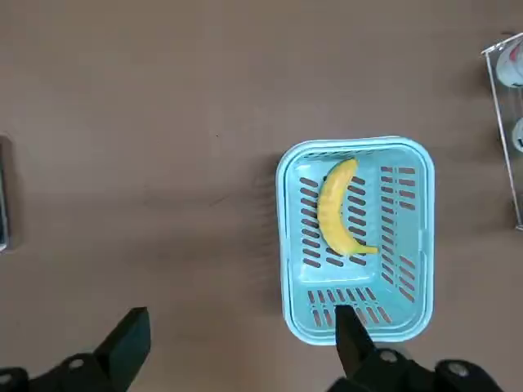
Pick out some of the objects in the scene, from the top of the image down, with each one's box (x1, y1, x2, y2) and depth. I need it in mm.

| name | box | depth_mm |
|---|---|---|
| light blue plastic basket | [276, 136, 435, 345] | 499 |
| yellow banana | [318, 158, 378, 256] | 523 |
| dark object with silver edge | [0, 167, 9, 252] | 556 |

